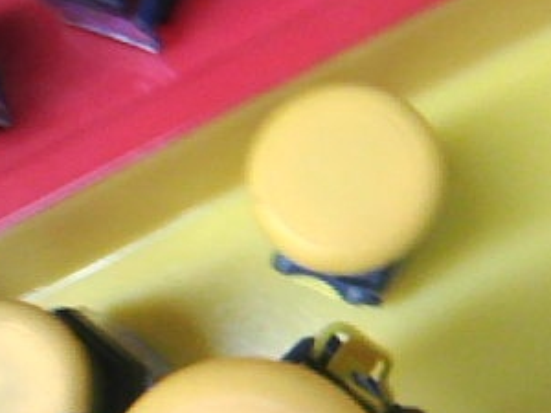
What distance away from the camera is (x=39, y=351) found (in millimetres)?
176

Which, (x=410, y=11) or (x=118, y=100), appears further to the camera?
(x=118, y=100)

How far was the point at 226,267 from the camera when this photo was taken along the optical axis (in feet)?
0.828

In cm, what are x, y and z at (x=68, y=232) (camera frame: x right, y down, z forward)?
(-5.6, 0.7, 24.2)

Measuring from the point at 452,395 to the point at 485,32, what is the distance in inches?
3.80

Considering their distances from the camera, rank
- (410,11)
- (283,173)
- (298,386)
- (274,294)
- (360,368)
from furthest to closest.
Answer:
(274,294)
(410,11)
(283,173)
(360,368)
(298,386)

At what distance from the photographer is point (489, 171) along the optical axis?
249mm

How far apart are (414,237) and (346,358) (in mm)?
37

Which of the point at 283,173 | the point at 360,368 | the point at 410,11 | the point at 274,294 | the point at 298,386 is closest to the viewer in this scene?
the point at 298,386

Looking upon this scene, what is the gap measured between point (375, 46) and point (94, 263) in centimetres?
9.9

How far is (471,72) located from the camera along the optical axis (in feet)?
0.833

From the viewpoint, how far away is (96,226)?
24.5 cm

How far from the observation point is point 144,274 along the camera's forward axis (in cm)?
25.5

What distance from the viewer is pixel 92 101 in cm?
26.5

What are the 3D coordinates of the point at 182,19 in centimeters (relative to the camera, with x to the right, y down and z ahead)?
(-2.7, -5.5, 26.7)

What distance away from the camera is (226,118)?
23.0 cm

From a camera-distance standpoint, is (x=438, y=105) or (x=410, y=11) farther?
(x=438, y=105)

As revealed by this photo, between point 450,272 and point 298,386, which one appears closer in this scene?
point 298,386

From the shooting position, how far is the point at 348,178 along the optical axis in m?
0.176

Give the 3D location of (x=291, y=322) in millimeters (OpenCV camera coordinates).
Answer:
(4, 32, 247)

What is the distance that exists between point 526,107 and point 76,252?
130mm

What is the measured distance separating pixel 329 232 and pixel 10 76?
0.139 metres
